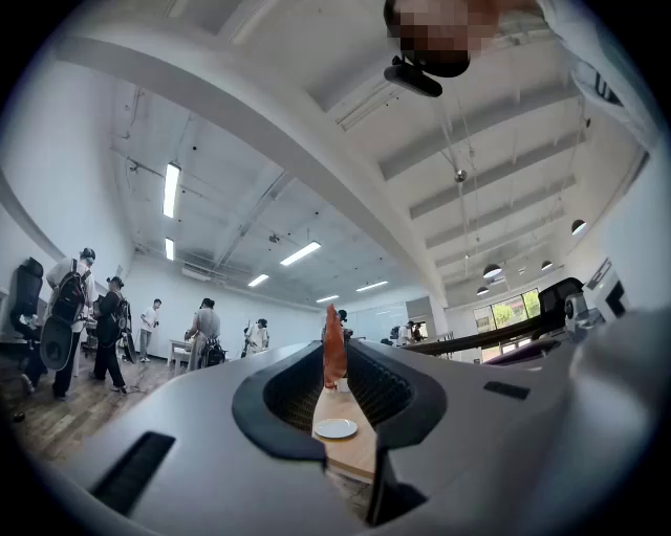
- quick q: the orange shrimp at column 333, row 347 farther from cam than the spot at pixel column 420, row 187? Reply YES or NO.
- NO
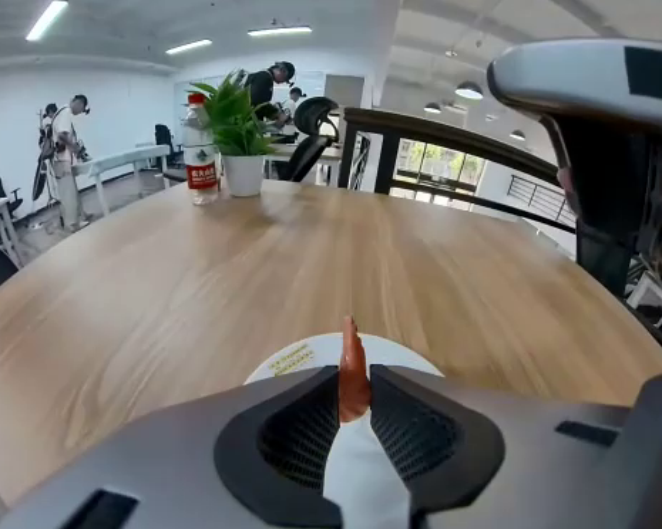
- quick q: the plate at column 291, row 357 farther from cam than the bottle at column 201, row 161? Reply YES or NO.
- NO
